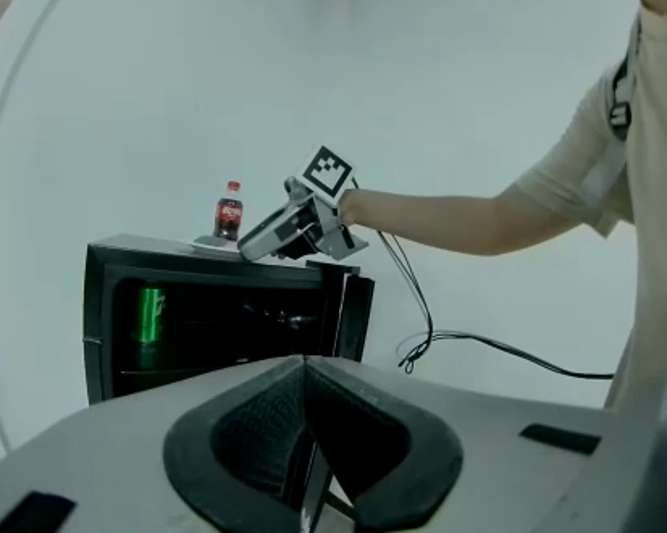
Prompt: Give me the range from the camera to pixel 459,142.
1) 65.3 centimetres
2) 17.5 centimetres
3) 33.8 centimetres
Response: 1) 65.3 centimetres

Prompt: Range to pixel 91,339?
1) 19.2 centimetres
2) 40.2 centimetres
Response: 1) 19.2 centimetres

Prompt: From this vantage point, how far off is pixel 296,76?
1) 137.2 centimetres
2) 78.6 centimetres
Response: 2) 78.6 centimetres

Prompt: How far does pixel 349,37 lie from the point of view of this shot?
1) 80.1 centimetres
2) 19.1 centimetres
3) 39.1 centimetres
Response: 1) 80.1 centimetres

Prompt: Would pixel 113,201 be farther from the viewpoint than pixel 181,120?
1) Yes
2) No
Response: 2) No

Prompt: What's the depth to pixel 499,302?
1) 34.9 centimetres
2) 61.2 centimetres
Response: 2) 61.2 centimetres

